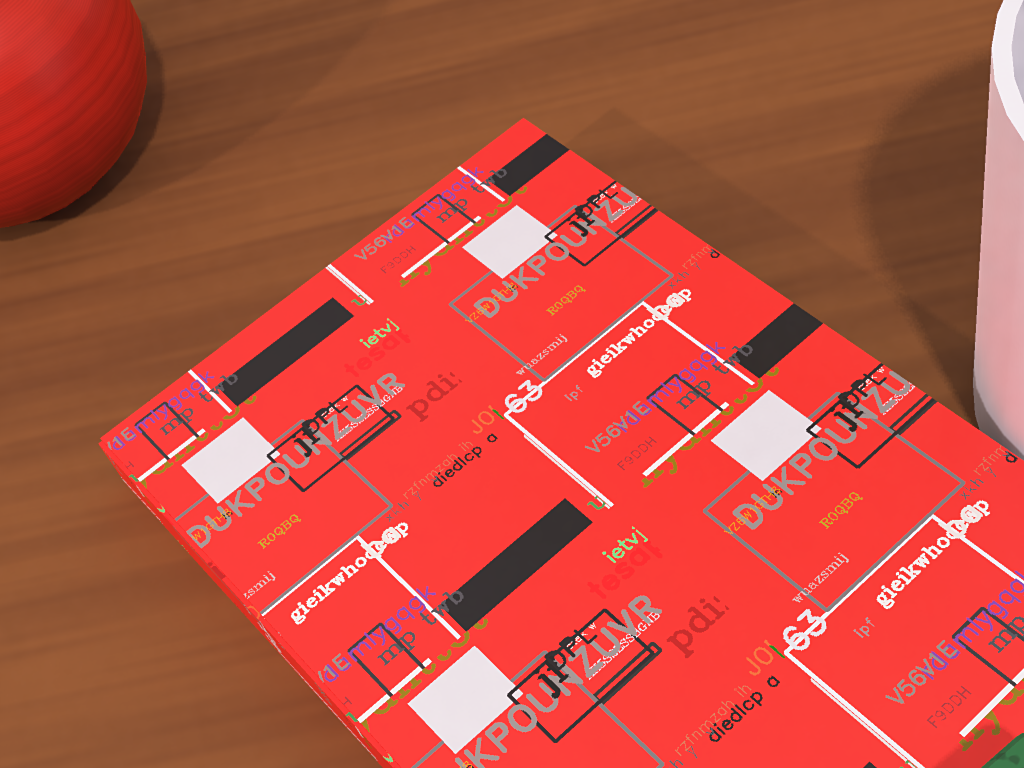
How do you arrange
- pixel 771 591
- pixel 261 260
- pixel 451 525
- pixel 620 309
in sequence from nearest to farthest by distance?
pixel 771 591 < pixel 451 525 < pixel 620 309 < pixel 261 260

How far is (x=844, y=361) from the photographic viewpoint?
1.065 feet

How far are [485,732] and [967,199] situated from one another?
0.165 m

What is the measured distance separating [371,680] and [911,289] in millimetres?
144

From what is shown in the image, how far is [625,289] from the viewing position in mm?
346

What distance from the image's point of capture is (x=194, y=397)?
0.351m

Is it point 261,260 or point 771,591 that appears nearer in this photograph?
point 771,591

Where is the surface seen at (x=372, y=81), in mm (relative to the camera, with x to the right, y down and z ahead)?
(-36, -78, 425)

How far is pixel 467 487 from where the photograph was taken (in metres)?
0.324

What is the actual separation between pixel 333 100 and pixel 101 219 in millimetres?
66

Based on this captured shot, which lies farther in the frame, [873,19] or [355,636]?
[873,19]

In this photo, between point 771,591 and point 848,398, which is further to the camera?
point 848,398

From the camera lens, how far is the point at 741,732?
282mm

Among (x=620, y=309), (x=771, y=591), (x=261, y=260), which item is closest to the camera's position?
(x=771, y=591)

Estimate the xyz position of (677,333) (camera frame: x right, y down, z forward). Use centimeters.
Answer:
(3.4, -1.0, 33.7)

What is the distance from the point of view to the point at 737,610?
0.973 ft

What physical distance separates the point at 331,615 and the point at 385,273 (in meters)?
0.085

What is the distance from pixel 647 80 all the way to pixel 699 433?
0.120 meters

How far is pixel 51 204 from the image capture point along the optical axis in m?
0.395

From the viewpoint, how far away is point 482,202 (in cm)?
36.9

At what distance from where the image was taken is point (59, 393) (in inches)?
15.01

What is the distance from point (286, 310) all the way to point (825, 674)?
145 millimetres

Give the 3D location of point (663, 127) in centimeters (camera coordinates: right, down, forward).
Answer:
(3.6, -6.2, 39.6)
